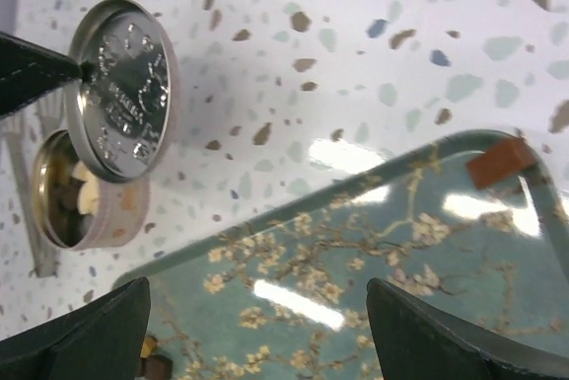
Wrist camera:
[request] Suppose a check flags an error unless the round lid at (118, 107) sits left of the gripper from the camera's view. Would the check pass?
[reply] Yes.
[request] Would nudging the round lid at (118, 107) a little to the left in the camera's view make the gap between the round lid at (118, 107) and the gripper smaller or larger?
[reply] Larger.
